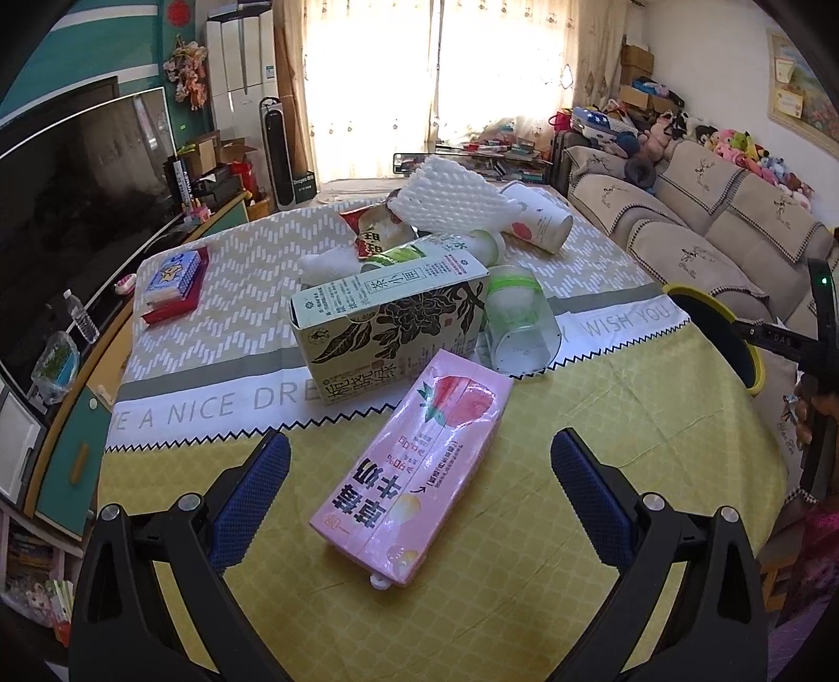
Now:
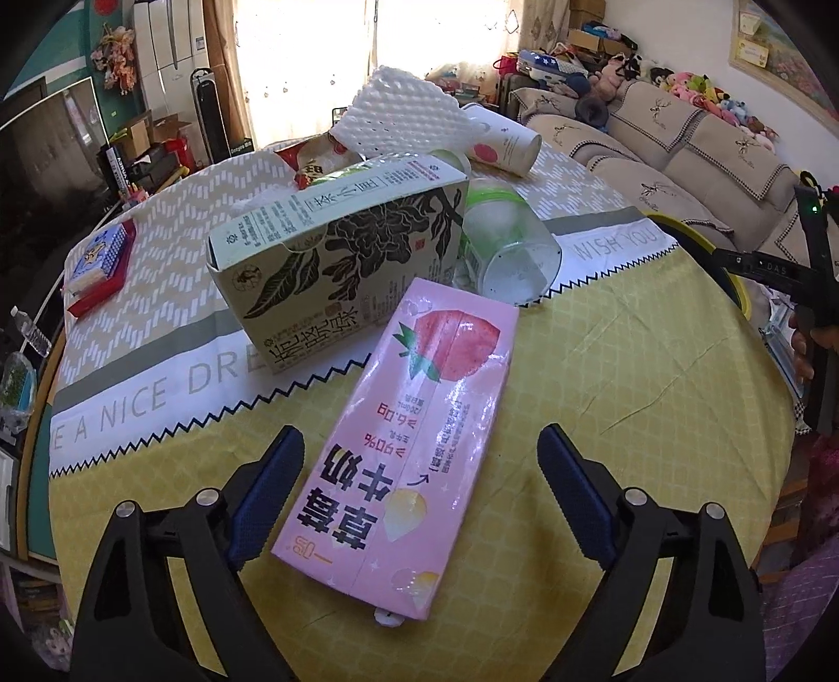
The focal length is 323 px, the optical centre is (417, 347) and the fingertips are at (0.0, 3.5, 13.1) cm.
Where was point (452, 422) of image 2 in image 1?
[448, 455]
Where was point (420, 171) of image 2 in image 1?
[452, 265]
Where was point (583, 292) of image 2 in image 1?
[584, 366]
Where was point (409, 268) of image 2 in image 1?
[438, 339]
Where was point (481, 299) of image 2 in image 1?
[486, 370]
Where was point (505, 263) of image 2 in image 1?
[514, 341]
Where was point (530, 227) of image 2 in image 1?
[540, 312]
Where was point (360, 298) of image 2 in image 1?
[398, 358]
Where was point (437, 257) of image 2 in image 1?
[461, 331]
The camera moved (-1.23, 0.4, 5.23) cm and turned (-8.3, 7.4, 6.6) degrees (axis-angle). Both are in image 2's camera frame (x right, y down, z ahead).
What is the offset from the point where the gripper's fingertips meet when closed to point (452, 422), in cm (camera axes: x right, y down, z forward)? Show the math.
In image 1: (448, 455)
Lens distortion: small
With the camera's turn undone = (448, 455) rotated by (8.3, -7.4, -6.6) degrees = (415, 403)
Parallax in x = 415 − 452 = -37 px
Pixels from centre = 415 − 417 = -2 px
Depth = (focal length × move right − pixels from centre × move ahead) / parallax = (323 × (-1.23) − (-2) × 5.23) / (-37) = (-397.29 − (-10.46)) / (-37) = -386.83 / (-37) = 10.5 cm
Right of the camera = (x − centre x) × depth / focal length = (452 − 417) × 10.5 / 323 = 1.1 cm
Down from the camera = (y − centre y) × depth / focal length = (422 − 347) × 10.5 / 323 = 2.4 cm
From the fingertips = (right, down, depth) − fingertips = (1.1, 2.4, 10.5) − (0.0, 3.5, 13.1) = (1.1, -1.1, -2.6) cm
Is that point where the fingertips would close? maybe
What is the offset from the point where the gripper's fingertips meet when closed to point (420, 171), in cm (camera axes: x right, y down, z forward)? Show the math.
In image 1: (452, 265)
Lens distortion: too large to triangulate
Estimated depth ≈ 14.4 cm
Right of the camera ≈ 0.2 cm
Down from the camera ≈ -8.7 cm
From the fingertips = (right, down, depth) − fingertips = (0.2, -8.7, 14.4) − (0.0, 3.5, 13.1) = (0.2, -12.2, 1.3) cm
Is that point where the fingertips would close? no
